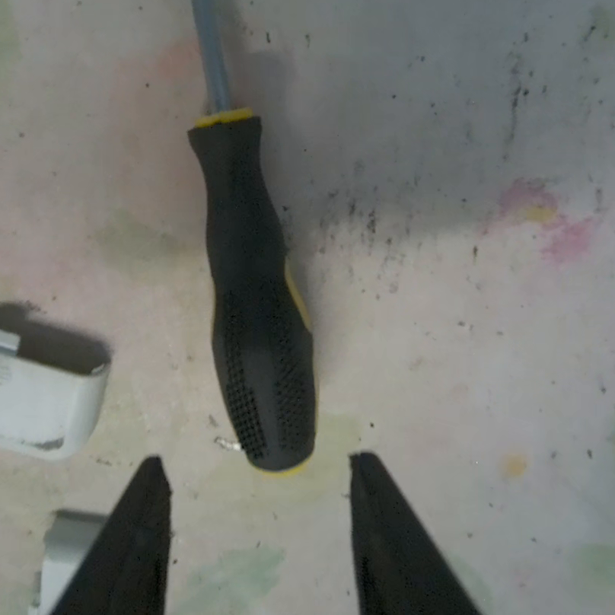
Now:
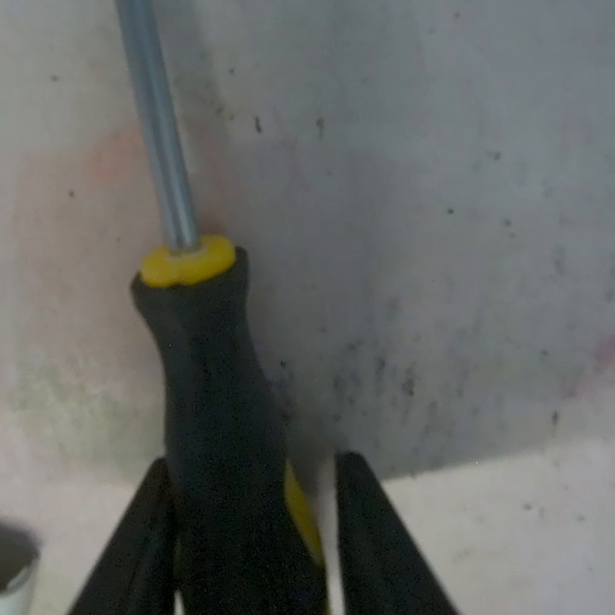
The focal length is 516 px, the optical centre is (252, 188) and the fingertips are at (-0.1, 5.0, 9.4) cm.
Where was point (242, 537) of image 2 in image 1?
[258, 298]
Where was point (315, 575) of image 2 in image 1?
[307, 339]
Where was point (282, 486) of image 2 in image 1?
[283, 270]
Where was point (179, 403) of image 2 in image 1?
[216, 208]
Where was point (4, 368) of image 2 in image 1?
[95, 211]
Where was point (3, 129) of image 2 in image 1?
[106, 41]
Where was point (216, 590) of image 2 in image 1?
[239, 336]
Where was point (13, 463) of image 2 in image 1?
[96, 286]
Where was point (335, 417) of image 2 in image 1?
[321, 250]
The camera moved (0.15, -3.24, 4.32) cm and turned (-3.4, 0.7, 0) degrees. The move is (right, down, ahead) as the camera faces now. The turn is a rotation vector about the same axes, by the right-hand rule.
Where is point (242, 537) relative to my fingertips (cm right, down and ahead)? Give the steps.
Same point in image 1: (258, 298)
Lens distortion: small
Without the rotation = (258, 298) rotated by (3.4, -0.7, 0) degrees = (252, 266)
Parallax in y = 266 - 537 = -271 px
Pixels from centre = 266 - 188 = 78 px
Depth = (focal length * move down - pixels from centre * move ahead) / parallax = (516 * (-3.24) - 78 * 4.32) / (-271) = (-1671.84 - 336.96) / (-271) = -2008.8 / (-271) = 7.4 cm
Right of the camera ~ -0.2 cm
Down from the camera ~ 4.7 cm
From the fingertips = (right, down, depth) - fingertips = (-0.2, 4.7, 7.4) - (-0.1, 5.0, 9.4) = (-0.1, -0.3, -2.0) cm
Would closing now pinch that exact spot? maybe
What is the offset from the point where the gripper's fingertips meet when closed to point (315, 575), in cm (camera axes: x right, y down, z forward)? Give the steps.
Same point in image 1: (307, 339)
Lens distortion: small
Without the rotation = (307, 339) rotated by (3.4, -0.7, 0) degrees = (300, 306)
Parallax in y = 306 - 575 = -269 px
Pixels from centre = 306 - 188 = 118 px
Depth = (focal length * move down - pixels from centre * move ahead) / parallax = (516 * (-3.24) - 118 * 4.32) / (-269) = (-1671.84 - 509.76) / (-269) = -2181.6 / (-269) = 8.1 cm
Right of the camera ~ 1.0 cm
Down from the camera ~ 5.7 cm
From the fingertips = (right, down, depth) - fingertips = (1.0, 5.7, 8.1) - (-0.1, 5.0, 9.4) = (1.1, 0.7, -1.3) cm
Would closing now pinch that exact spot? yes
